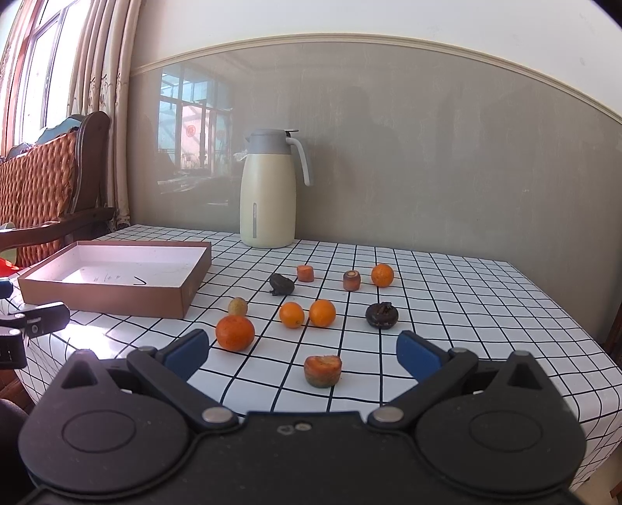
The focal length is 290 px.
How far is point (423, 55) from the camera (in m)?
0.556
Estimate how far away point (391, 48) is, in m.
0.569
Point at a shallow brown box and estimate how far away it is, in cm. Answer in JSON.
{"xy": [126, 277], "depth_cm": 45.7}
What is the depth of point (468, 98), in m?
0.566
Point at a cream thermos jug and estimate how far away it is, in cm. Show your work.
Location: (268, 178)
Endpoints: (273, 247), (279, 129)
Apparent size = sqrt((279 - 273)**2 + (247 - 129)**2) = 118 px
True size ~ 26.7 cm
Depth = focal length * true size / apparent size = 290 * 26.7 / 118 = 65.6 cm
